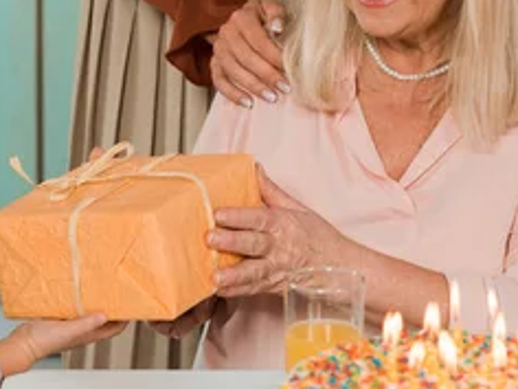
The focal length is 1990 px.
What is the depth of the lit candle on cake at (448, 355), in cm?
150.6
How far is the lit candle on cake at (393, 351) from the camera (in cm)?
157.6
